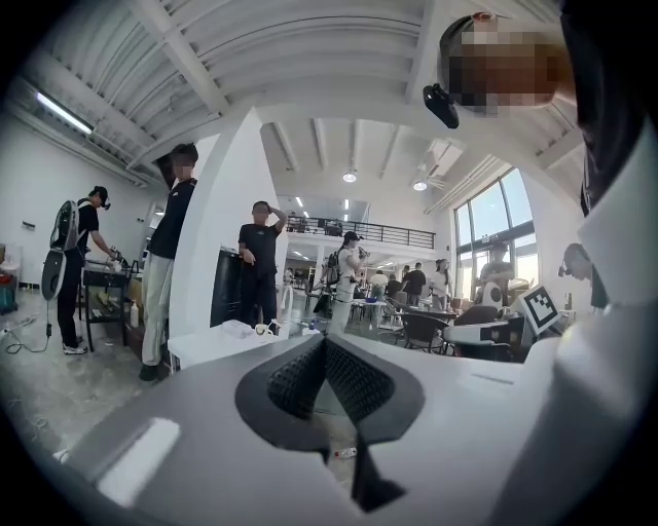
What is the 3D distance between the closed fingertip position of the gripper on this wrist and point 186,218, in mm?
1302

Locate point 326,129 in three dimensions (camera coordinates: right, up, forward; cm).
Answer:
(1.2, 479.7, 468.9)

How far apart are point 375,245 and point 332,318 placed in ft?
16.362

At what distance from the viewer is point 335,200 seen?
7.072 metres

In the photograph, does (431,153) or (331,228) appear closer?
(431,153)

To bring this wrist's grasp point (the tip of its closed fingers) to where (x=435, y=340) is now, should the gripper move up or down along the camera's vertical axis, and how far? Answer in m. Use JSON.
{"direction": "down", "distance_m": 0.723}

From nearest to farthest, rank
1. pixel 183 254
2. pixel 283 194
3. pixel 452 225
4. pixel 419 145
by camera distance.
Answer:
1. pixel 183 254
2. pixel 419 145
3. pixel 452 225
4. pixel 283 194

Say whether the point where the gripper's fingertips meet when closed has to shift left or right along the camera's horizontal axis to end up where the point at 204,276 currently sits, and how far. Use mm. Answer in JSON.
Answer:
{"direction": "left", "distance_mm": 871}

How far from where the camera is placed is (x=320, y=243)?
655.4 cm

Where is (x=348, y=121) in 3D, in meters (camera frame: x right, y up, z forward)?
(0.749, 4.774, 4.238)

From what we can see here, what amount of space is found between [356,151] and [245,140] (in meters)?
5.629

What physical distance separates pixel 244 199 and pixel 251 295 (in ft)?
5.667

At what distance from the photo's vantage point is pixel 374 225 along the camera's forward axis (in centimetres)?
655.6

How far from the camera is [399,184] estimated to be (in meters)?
6.341

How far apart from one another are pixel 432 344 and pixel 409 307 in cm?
67.0

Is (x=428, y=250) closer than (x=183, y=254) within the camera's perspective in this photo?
No

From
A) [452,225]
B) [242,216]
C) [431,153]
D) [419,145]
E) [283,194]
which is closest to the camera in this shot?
[242,216]

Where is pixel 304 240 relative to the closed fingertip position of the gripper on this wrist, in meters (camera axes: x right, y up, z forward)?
(-0.924, 0.911, 6.481)

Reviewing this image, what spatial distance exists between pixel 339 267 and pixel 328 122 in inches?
214.86

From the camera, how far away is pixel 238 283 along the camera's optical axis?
1.583m

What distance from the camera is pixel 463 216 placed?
4.899 m

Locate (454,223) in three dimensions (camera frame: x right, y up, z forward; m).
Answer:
(5.338, 1.554, 5.271)

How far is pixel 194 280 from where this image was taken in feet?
2.786

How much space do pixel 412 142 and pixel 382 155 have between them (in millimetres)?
1299

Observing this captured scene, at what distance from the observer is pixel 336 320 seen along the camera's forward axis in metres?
1.911

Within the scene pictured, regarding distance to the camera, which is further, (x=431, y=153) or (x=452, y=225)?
(x=452, y=225)

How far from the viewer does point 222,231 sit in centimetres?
107.3
